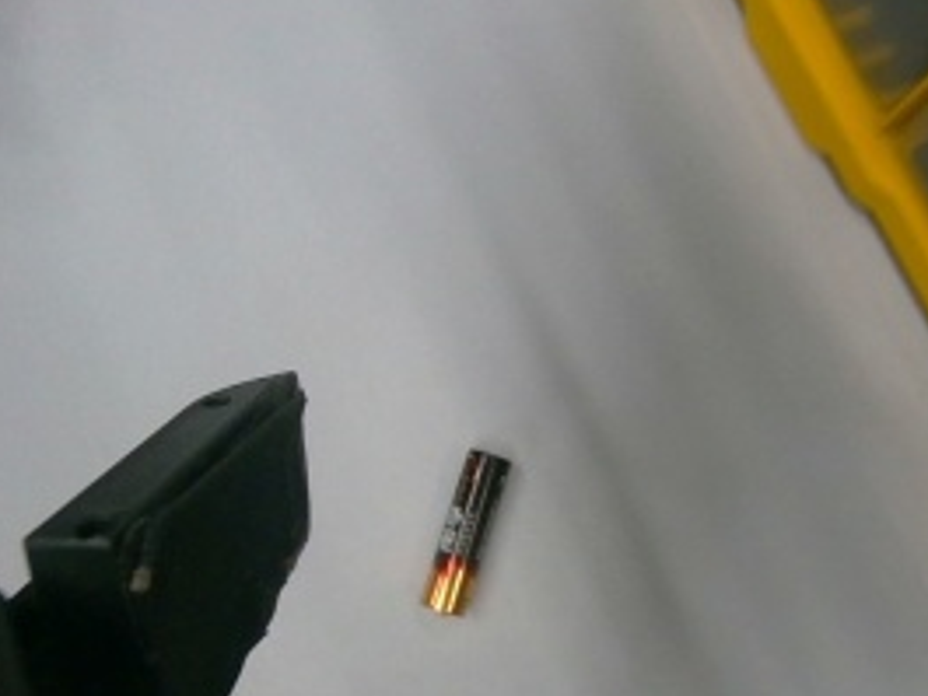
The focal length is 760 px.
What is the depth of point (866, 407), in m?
0.261
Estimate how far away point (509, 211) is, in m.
0.262
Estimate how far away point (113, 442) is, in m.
0.236
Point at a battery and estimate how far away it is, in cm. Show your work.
Pixel: (485, 470)
Opposite edges: (440, 614), (489, 453)
Apparent span = √((489 − 440)² + (614 − 453)²) = 168 px
Real span ≈ 5.1 cm
Depth = focal length × real span ÷ apparent span = 760 × 5.1 ÷ 168 = 23.1 cm
